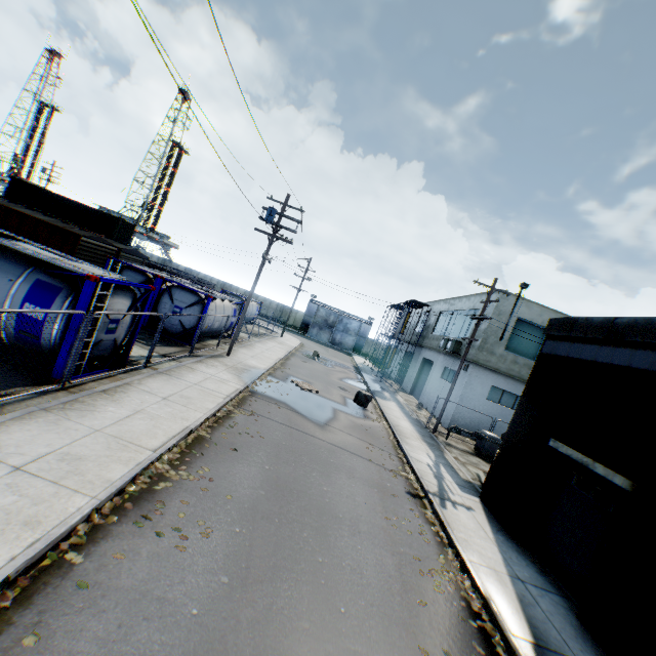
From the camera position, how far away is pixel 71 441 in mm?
6668

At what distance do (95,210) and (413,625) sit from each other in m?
42.1

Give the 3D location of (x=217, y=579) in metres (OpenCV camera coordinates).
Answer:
(-1.72, 3.93, 5.12)

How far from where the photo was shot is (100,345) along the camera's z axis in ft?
32.3

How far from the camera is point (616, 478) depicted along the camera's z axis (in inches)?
298

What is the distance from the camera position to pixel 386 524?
8484 mm

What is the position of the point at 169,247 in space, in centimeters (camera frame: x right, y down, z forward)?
(-3449, -1752, 7144)

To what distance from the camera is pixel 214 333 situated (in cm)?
2159

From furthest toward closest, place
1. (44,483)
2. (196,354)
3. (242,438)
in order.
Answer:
(196,354)
(242,438)
(44,483)

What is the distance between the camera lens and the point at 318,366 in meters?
29.2

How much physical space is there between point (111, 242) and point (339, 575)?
24.5 m

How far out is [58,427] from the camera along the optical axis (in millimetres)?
6930

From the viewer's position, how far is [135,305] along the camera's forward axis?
10.8 metres

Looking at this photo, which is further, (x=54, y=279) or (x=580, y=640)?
(x=54, y=279)

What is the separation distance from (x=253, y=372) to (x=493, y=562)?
42.4ft

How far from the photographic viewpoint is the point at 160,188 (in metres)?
65.1

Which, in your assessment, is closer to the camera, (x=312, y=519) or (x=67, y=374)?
(x=312, y=519)

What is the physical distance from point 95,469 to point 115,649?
3212mm

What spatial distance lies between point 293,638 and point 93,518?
11.9 feet

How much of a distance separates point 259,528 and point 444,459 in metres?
11.3

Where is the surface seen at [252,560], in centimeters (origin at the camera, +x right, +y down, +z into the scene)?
(-132, 407, 575)

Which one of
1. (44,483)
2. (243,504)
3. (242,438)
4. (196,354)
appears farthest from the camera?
(196,354)

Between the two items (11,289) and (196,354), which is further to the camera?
(196,354)
